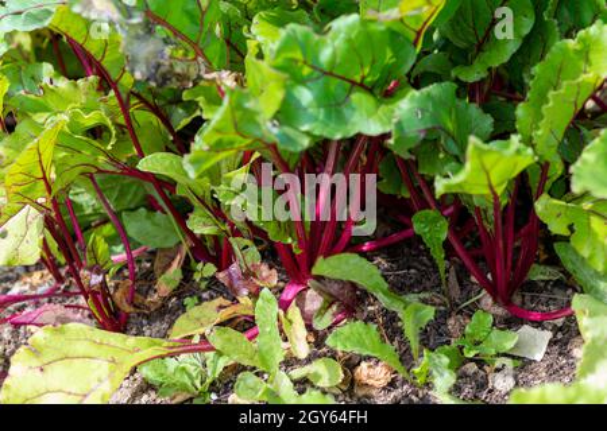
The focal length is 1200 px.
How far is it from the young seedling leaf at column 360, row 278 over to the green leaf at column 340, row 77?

Approx. 196 mm.

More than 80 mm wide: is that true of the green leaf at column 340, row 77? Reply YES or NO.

YES.

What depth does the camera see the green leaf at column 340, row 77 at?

Approx. 949 mm.

